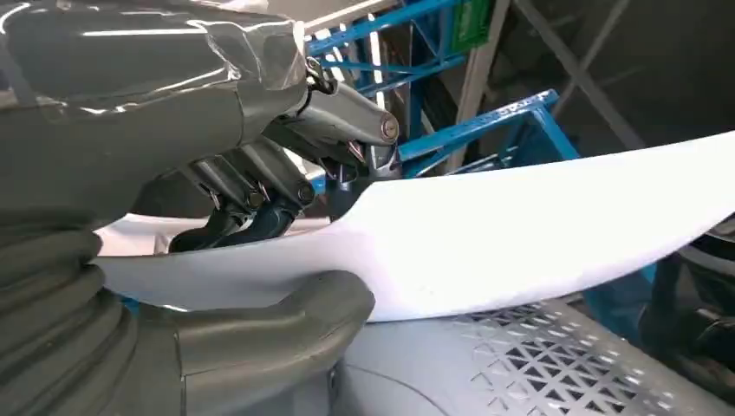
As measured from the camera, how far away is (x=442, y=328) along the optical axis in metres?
0.143

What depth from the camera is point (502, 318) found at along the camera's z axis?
0.484ft

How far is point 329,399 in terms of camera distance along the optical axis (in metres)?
0.126
